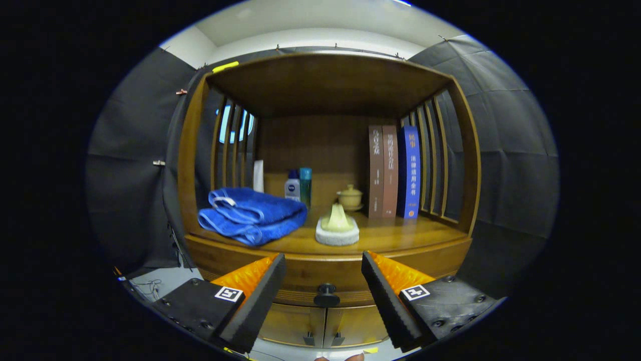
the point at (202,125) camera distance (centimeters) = 79.5
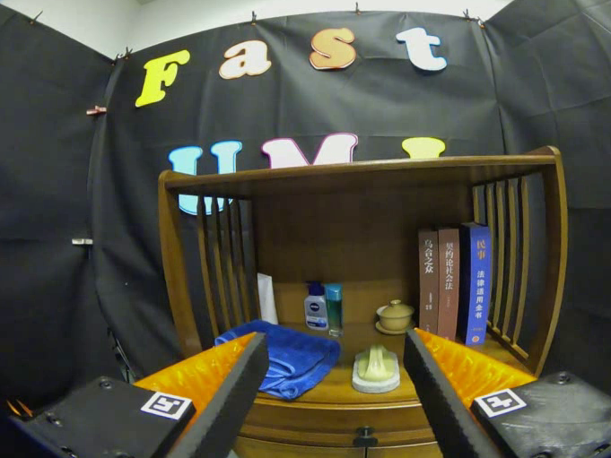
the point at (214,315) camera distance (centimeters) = 48.9
